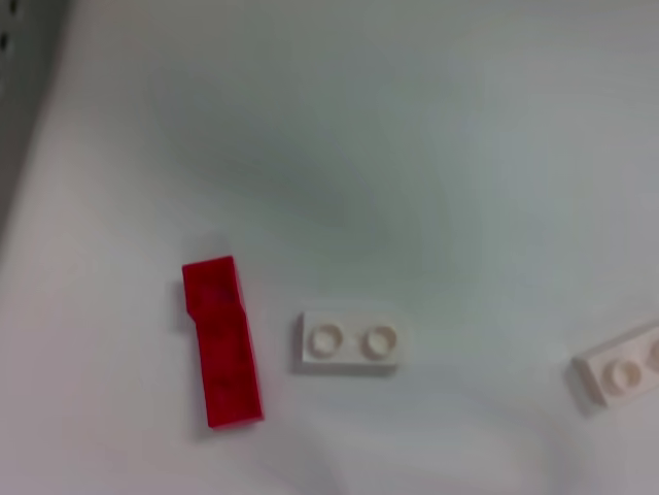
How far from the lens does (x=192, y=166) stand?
0.651 feet

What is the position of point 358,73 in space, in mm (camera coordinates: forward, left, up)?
(203, -12, 57)

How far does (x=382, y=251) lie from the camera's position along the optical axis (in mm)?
196

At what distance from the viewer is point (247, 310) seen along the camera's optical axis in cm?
19.4

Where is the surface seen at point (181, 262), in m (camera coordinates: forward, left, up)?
(0.195, 0.044, -0.003)

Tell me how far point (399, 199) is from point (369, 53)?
1.92 inches

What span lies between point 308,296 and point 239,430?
0.148 ft

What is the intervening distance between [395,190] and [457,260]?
0.029m

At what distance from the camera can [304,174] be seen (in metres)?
0.199

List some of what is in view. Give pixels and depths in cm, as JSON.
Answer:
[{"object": "long red block", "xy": [221, 341], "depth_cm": 18.6}, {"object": "white plate", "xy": [349, 343], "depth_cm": 18.3}]

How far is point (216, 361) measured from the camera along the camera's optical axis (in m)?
0.185

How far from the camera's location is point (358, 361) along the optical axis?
0.183 metres

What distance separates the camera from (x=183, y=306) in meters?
0.193

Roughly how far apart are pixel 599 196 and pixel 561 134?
0.023m

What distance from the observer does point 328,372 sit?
7.55 inches
